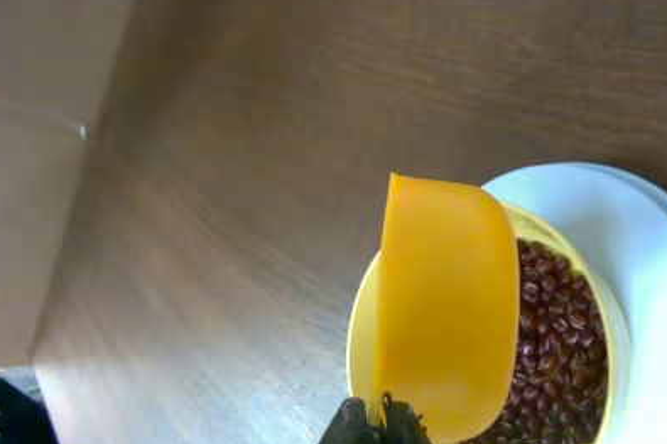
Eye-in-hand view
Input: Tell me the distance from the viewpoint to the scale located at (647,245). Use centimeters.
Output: approximately 21 centimeters
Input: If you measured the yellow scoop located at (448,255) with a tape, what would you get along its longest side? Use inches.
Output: approximately 2 inches
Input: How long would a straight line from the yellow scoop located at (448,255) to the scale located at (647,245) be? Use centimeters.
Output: approximately 12 centimeters
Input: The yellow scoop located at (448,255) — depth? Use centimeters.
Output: approximately 12 centimeters
